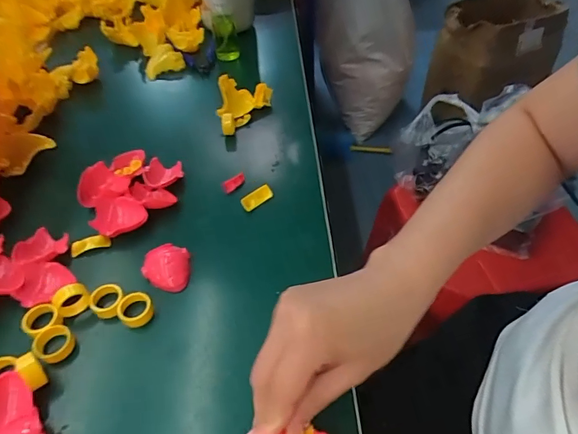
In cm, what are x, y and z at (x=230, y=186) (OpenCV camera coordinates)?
(-6.0, -3.1, 42.8)

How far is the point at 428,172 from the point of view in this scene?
2.272 ft

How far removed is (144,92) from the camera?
0.588 m

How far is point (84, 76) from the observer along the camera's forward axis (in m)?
0.553

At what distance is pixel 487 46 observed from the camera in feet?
4.301

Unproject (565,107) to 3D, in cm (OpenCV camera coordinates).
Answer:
(20.8, -8.2, 31.4)

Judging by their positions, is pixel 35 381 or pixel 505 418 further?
pixel 505 418

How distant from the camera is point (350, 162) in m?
1.522

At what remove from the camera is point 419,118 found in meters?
0.686

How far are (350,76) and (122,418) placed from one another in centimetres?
144.5

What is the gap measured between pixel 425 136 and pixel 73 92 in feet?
1.722

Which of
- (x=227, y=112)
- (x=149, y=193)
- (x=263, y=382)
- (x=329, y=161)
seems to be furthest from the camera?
(x=329, y=161)

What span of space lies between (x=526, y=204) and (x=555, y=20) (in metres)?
1.325

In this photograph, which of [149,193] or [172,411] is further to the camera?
[149,193]

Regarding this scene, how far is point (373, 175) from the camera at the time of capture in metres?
1.535

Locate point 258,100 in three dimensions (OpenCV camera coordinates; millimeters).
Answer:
(-39, -150, 535)

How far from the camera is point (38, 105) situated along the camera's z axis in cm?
49.2

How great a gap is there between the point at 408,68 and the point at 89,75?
4.532ft

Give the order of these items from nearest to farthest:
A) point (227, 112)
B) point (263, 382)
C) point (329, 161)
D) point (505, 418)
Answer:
point (263, 382), point (505, 418), point (227, 112), point (329, 161)

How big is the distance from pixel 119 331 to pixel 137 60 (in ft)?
1.495

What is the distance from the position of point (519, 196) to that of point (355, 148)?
4.321ft

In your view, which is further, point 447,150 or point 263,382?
point 447,150

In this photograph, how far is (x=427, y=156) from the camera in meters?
0.689
